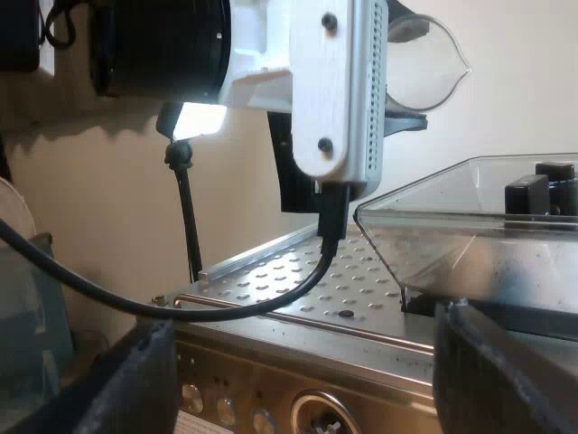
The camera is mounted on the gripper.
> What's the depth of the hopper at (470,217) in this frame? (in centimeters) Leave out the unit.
25.0
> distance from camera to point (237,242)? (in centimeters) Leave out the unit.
143.9
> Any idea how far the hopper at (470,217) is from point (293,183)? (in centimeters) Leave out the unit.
9.8
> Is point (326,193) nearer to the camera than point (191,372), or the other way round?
point (326,193)
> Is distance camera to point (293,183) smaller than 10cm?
no
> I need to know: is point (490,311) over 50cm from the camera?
no
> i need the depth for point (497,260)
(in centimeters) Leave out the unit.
25.2
